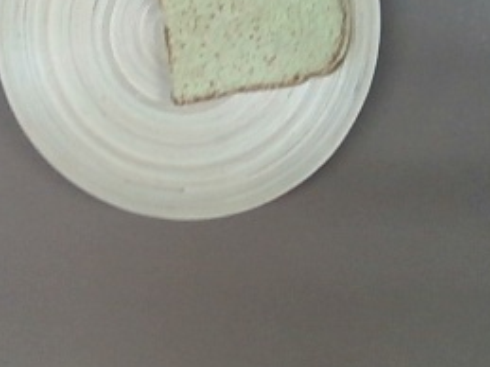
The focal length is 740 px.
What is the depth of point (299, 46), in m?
0.562
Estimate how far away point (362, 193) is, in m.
0.620
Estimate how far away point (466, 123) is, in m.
0.600
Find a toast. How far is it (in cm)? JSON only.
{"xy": [250, 21], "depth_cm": 56.8}
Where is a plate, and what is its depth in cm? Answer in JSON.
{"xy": [80, 59], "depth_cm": 60.5}
